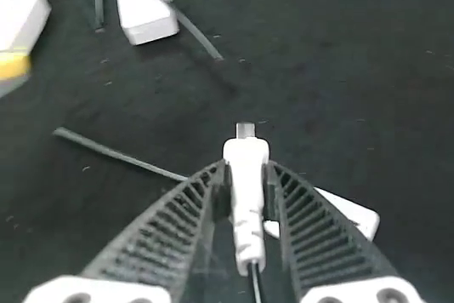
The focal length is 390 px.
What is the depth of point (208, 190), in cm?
10.9
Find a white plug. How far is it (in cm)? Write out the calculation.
Location: (246, 153)
Edges: (246, 123), (246, 275)
Apparent size = 275 - 123 = 152 px
Real size ≈ 4.7 cm
Distance from the camera = focal length * real size / apparent size = 390 * 4.7 / 152 = 12.1 cm
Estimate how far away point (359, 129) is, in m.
0.221
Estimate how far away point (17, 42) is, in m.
0.244
